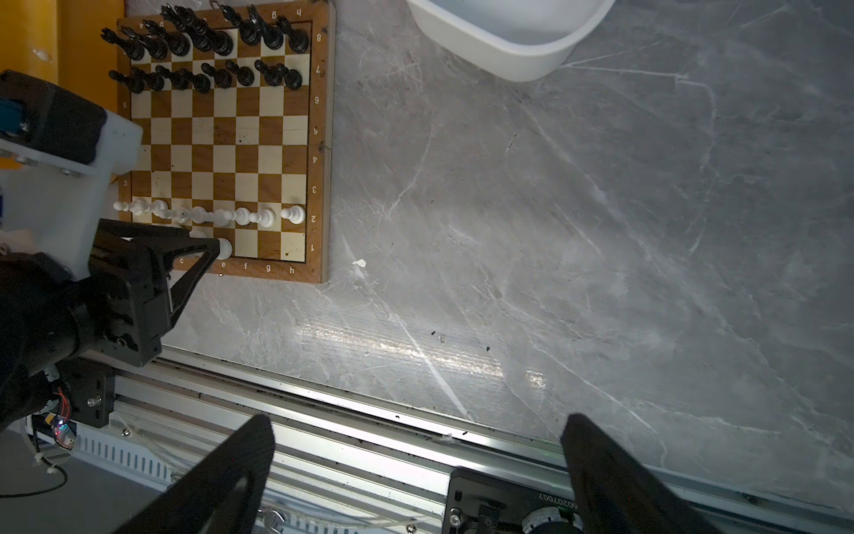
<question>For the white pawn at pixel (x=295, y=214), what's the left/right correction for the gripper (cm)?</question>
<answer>10.8 centimeters left.</answer>
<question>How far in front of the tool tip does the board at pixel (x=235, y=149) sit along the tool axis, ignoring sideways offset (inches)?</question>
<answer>9.7 inches in the pointing direction.</answer>
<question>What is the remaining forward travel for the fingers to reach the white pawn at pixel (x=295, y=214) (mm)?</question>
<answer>About 201 millimeters, forward only.</answer>
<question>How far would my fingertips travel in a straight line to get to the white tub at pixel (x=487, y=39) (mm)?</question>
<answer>The fingertips are 214 millimeters from the white tub at pixel (x=487, y=39).</answer>
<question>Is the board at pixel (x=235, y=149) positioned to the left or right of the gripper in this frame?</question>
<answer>left</answer>
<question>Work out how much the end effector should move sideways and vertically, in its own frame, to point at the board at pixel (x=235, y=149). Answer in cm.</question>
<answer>Aligning the claw with the board at pixel (x=235, y=149) in gripper coordinates takes 17.3 centimeters left and 4.6 centimeters up.</answer>
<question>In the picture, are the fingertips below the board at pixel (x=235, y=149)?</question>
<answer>Yes.</answer>
